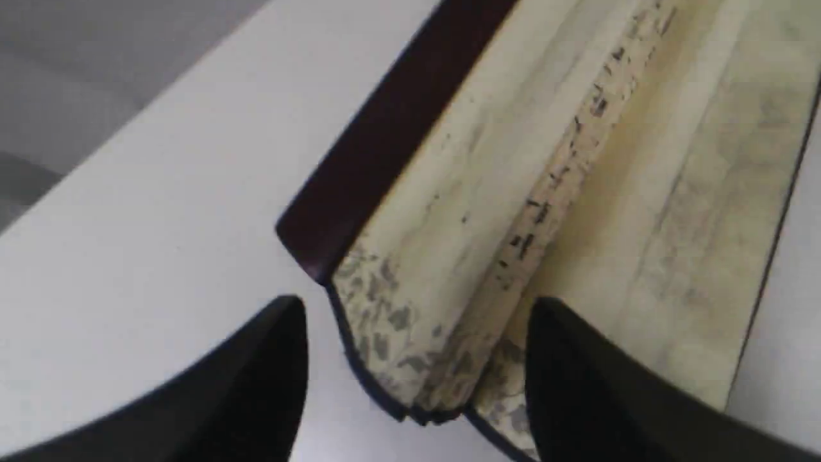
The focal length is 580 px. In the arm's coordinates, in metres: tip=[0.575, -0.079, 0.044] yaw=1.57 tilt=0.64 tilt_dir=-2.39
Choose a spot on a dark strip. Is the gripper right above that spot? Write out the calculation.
Dark strip: pixel (329, 212)
Where the gripper would land: (457, 329)
Gap right in the image ≈ -0.056 m
Gap up in the image ≈ 0.032 m
Image right, in the arm's axes = (cos(yaw), sin(yaw)) = (cos(1.57), sin(1.57)) = (0.001, 1.000)
Image up, in the arm's axes = (-sin(yaw), cos(yaw)) = (-1.000, 0.001)
Move = gap right * image right + gap up * image up = -0.056 * (0.001, 1.000) + 0.032 * (-1.000, 0.001) = (-0.032, -0.056) m
Target = tip + move = (0.575, -0.079) + (-0.032, -0.056) = (0.543, -0.135) m
Distance to move = sqrt((-0.032)^2 + (-0.056)^2) = 0.064 m
Lined up (within 0.02 m)? 0.064 >= 0.02, so no
